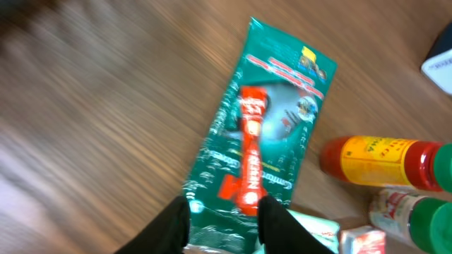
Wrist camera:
Input: To tow the bottle @ (364,159) farther from the packet @ (281,66), which way should the robot drag it, right or left?
Output: right
Input: Switching this landscape shot to portrait by rotating it 90 degrees to the left, is the bottle @ (364,159) above or below the red coffee stick @ (250,194)?
Output: above
